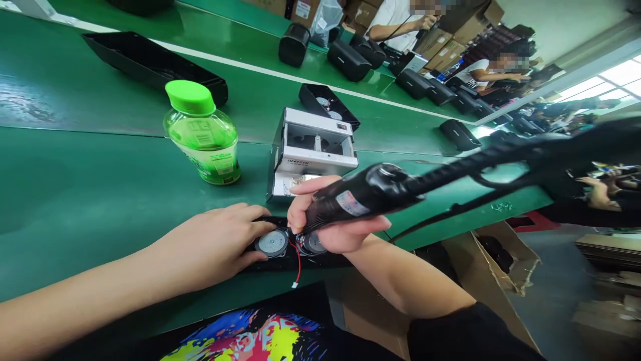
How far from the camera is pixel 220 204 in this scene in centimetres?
28.1

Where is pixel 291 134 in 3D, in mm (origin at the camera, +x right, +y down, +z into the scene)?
(-41, -112, 274)

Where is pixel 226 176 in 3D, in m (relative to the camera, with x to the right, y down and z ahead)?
(-0.151, -0.015, 0.267)

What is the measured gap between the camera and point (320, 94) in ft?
1.606

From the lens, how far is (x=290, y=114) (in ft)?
0.806

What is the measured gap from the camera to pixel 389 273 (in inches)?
8.06

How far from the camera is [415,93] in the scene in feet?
4.125

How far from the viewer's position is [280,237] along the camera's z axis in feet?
0.809

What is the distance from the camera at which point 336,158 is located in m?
0.241

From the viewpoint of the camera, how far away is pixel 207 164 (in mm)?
206

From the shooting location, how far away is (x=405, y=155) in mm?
909

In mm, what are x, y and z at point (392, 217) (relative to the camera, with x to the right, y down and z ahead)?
(231, 133, 460)

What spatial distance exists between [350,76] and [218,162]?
0.832 m
